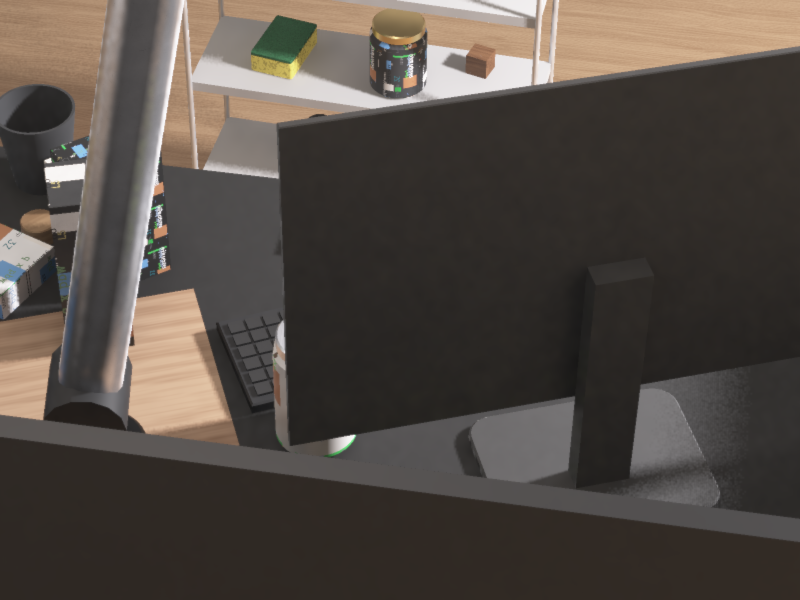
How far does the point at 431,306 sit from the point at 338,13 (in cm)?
228.6

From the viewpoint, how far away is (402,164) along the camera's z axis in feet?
5.914

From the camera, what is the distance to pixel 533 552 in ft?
4.738

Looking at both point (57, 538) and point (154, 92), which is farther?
point (154, 92)

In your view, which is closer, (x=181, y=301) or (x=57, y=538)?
(x=57, y=538)

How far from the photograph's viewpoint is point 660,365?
6.735ft

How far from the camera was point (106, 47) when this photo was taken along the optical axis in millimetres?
1764

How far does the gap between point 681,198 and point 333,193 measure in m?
0.323

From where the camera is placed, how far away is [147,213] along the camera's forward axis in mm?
1892

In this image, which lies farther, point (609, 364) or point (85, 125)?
point (85, 125)

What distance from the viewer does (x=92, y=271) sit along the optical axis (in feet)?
6.281

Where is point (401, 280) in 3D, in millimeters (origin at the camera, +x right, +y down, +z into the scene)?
(1, -17, 1893)

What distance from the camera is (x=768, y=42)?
160.71 inches

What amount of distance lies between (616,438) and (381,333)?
28.2 centimetres

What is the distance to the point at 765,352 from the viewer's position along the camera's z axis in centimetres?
207.8

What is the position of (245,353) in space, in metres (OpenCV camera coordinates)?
(-0.160, 0.055, 2.226)

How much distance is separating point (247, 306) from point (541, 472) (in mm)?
390
